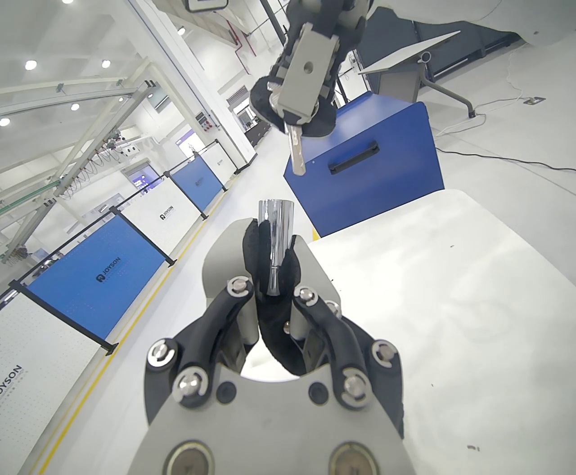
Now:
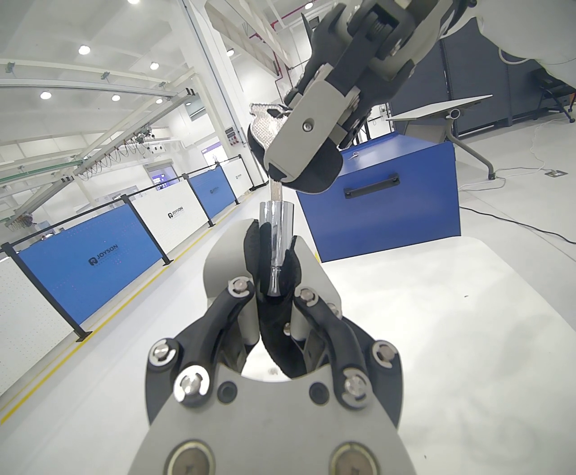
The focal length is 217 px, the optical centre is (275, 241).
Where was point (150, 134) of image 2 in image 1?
[120, 137]
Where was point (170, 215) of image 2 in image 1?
[162, 216]
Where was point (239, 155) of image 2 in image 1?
[216, 140]
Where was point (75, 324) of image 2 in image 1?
[100, 339]
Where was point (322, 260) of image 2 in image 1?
[320, 236]
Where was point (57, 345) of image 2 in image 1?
[89, 362]
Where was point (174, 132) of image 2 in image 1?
[143, 129]
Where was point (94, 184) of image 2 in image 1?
[77, 201]
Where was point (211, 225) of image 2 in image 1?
[205, 217]
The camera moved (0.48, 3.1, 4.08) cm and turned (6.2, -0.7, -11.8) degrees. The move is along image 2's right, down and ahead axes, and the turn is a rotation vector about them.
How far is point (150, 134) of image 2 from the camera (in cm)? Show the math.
In image 1: (120, 137)
Lens distortion: too large to triangulate
Depth by eye ≈ 546.1 cm
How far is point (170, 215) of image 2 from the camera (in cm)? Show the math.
In image 1: (162, 216)
Lens distortion: small
Corrected for the turn = (162, 216) rotated by (-6.2, 0.7, 11.8) degrees = (172, 218)
Disparity in y = 218 - 215 = 3 px, too small to triangulate
Depth by eye ≈ 369.5 cm
